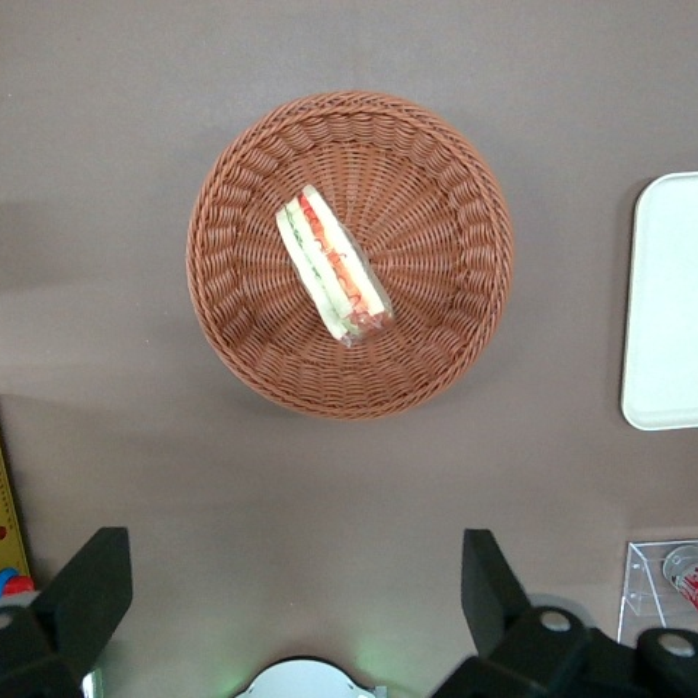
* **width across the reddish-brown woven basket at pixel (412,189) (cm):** 28.7
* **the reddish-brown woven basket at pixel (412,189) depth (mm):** 525
